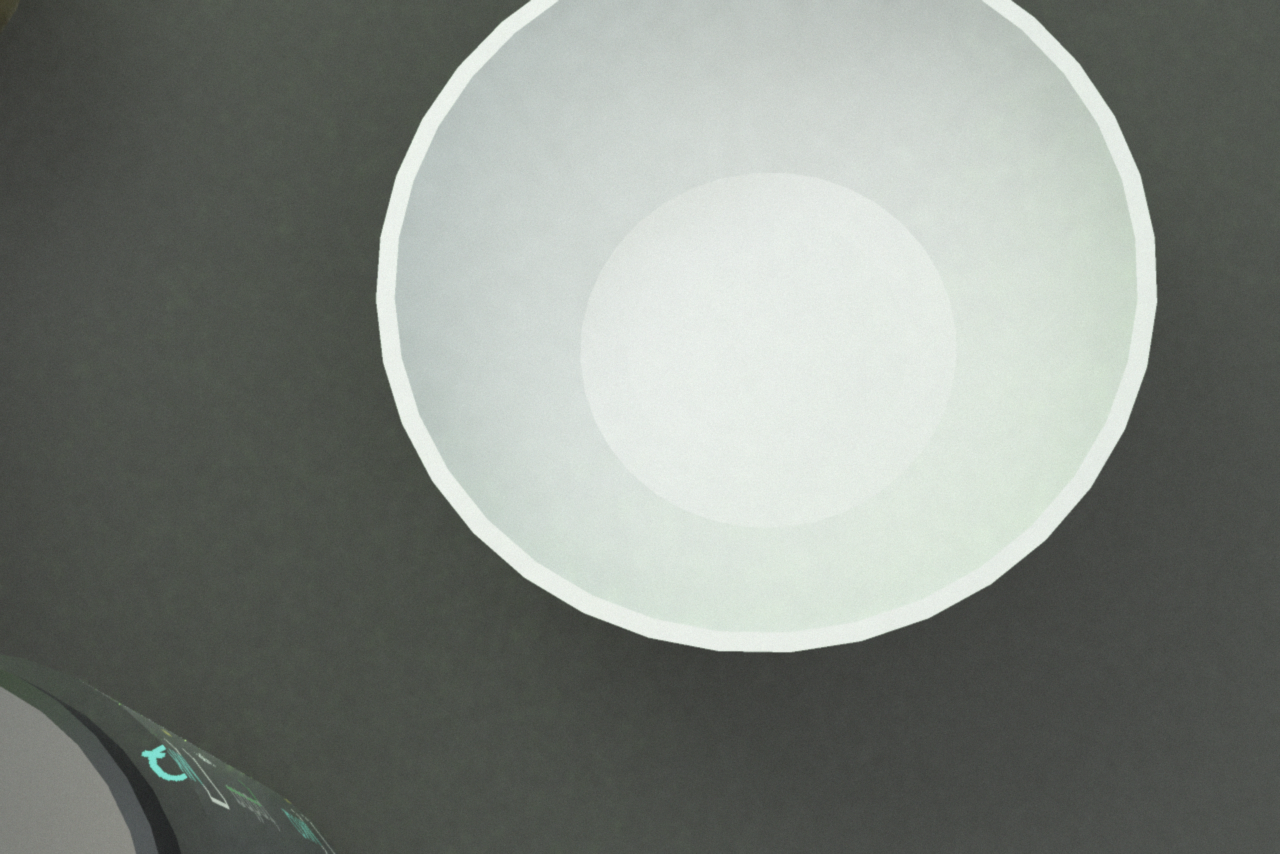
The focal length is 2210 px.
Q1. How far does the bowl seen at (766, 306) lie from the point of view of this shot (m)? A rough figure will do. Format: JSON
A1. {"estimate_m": 0.39}

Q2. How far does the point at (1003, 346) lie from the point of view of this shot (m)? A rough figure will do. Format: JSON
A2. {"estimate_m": 0.38}

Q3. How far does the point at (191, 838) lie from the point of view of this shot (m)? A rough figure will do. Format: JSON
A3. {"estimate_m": 0.28}

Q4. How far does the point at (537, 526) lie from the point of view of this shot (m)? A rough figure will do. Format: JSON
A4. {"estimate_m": 0.36}

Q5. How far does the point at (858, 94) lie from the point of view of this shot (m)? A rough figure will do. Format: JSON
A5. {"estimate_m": 0.39}

